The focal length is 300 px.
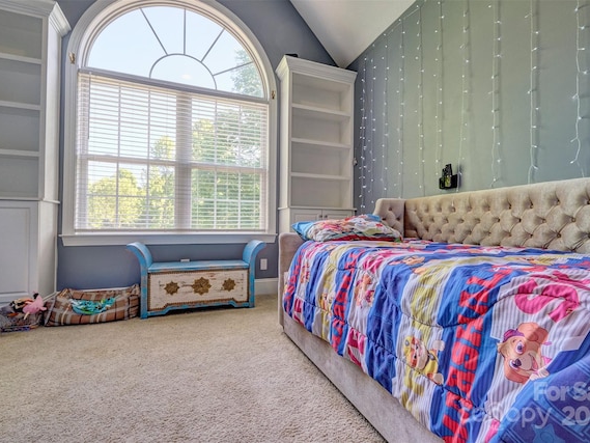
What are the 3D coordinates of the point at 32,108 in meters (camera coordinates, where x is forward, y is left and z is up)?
(2.38, 2.01, 0.87)

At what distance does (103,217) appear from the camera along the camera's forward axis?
9.22 ft

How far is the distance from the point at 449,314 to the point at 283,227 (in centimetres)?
263

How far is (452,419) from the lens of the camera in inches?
24.4

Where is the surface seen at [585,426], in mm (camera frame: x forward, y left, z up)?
(391, -403, -285)

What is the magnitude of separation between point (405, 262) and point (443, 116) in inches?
66.1

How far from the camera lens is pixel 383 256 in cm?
111

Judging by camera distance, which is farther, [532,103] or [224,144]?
[224,144]

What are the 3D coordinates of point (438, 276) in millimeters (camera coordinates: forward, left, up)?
(786, -390, -150)

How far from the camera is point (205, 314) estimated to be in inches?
99.5

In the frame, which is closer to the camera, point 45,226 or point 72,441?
point 72,441

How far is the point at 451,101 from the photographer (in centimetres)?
211

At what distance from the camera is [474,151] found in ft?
6.38

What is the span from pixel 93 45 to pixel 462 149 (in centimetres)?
334

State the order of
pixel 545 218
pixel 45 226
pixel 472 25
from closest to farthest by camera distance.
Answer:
pixel 545 218 → pixel 472 25 → pixel 45 226

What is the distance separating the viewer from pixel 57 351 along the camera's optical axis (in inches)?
70.7

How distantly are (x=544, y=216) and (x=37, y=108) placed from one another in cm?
350

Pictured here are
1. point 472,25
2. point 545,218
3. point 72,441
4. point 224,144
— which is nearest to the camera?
point 72,441

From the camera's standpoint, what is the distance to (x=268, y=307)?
2726mm

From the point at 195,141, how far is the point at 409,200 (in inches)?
86.0

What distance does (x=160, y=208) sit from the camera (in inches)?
117

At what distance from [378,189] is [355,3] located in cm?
180

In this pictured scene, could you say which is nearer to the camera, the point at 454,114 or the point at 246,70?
the point at 454,114
